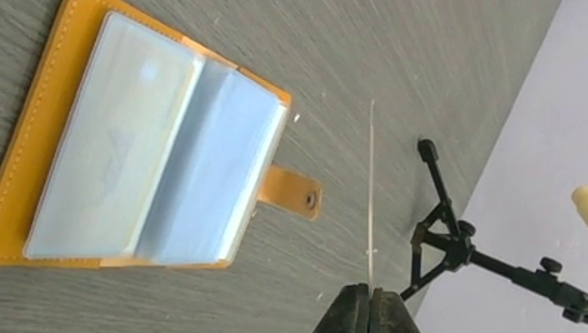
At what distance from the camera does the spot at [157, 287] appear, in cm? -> It's about 33.0 centimeters away.
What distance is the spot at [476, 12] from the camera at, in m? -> The depth is 0.595 meters.
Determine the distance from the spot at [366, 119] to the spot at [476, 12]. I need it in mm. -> That's roughly 203 millimeters.
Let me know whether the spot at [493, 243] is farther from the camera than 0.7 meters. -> yes
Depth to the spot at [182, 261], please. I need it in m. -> The camera is 0.323 meters from the spot at [182, 261].
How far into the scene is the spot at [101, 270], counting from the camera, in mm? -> It's 291 millimeters away.
